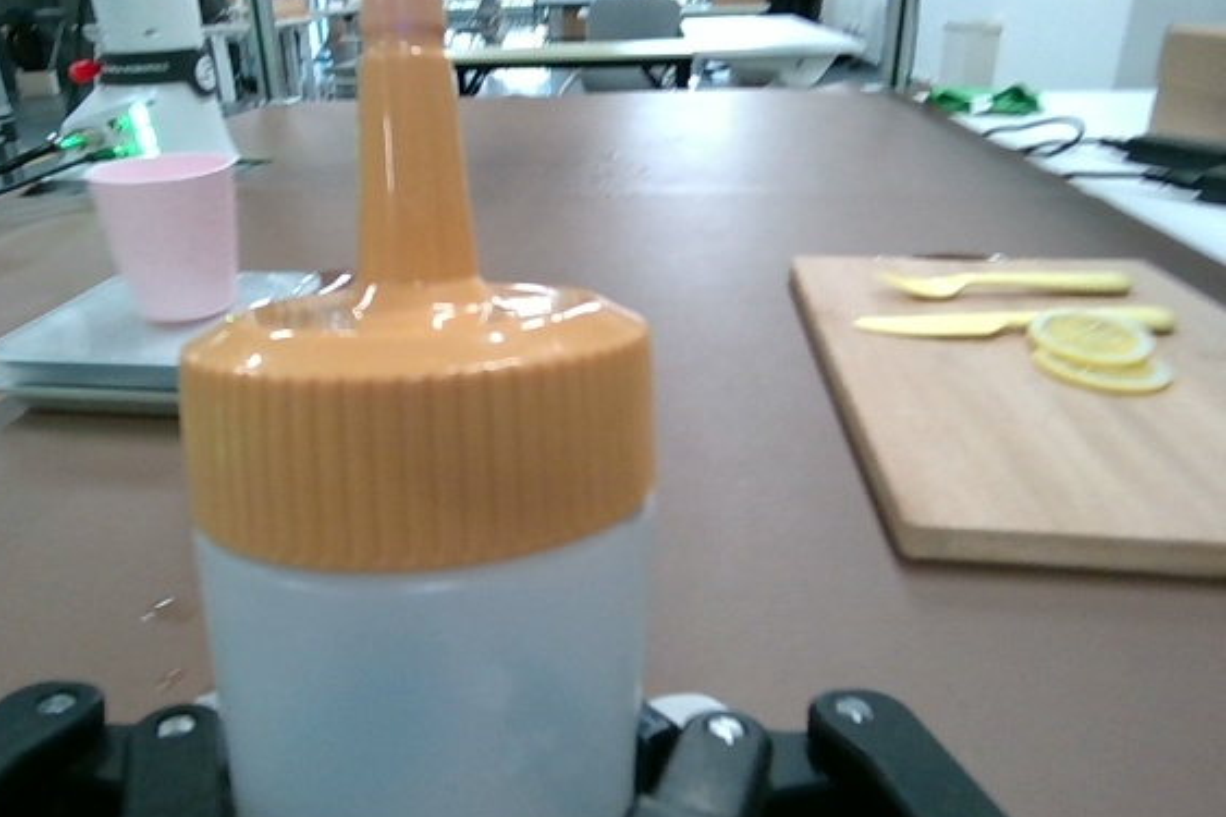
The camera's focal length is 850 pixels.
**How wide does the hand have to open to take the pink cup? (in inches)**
Just about 2.6 in.

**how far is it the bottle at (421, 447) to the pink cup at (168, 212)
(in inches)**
roughly 16.4 in

